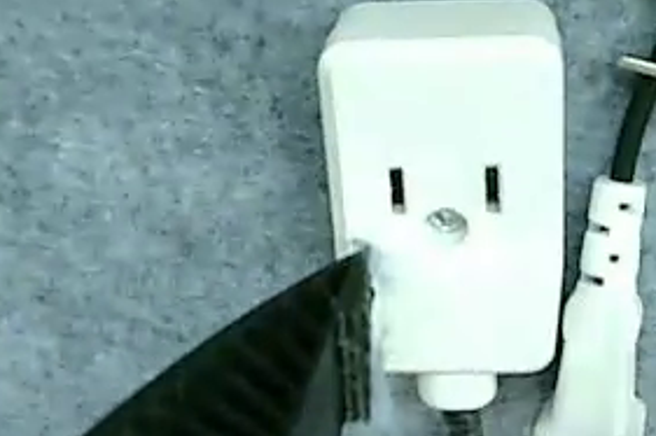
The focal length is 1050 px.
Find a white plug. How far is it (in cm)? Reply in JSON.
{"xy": [442, 92], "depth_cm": 13.6}
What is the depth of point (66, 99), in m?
0.159
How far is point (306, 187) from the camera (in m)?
0.160
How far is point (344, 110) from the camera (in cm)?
13.8
